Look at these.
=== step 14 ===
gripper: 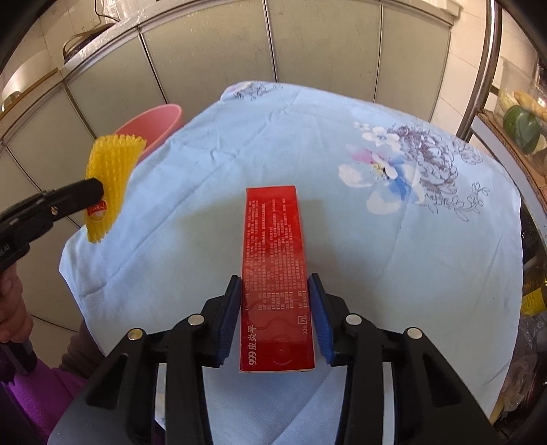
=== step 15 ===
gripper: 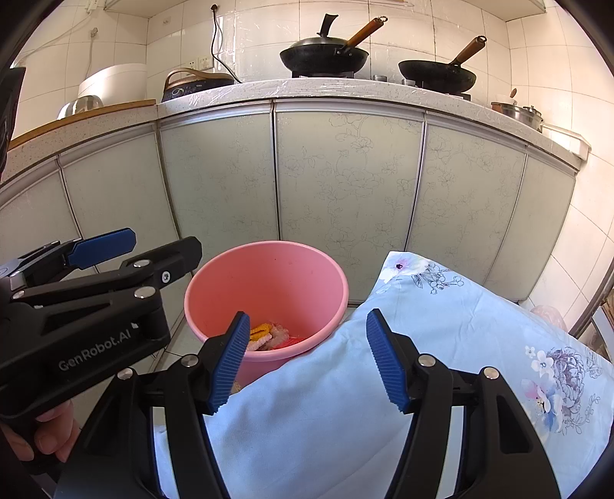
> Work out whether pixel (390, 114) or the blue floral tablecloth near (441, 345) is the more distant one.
pixel (390, 114)
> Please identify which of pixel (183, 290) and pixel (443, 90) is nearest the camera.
pixel (443, 90)
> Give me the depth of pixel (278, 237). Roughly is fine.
about 73 cm
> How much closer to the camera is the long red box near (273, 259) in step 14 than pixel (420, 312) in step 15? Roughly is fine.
15 cm
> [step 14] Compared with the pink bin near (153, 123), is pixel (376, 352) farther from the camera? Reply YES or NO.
NO
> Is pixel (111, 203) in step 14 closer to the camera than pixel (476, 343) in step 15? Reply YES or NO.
YES
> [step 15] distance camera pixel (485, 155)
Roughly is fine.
about 49 cm
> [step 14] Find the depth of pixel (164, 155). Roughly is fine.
about 25 cm
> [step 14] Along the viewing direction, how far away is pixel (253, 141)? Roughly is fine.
about 25 cm
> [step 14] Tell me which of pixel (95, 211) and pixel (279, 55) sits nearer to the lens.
pixel (95, 211)
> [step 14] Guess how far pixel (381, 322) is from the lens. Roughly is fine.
about 13 cm
